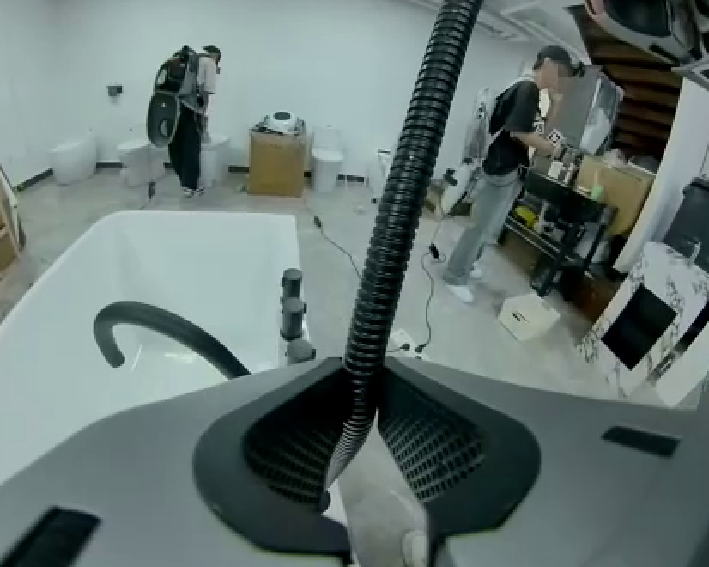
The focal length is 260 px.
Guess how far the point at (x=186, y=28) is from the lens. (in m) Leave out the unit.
1.813
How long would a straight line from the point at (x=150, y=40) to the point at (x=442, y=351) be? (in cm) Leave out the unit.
438.1
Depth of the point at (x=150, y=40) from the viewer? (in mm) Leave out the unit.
1765
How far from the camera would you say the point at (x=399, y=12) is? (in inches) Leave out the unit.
86.0
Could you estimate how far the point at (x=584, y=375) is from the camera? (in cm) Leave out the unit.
131.4
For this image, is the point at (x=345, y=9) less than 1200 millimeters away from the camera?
no
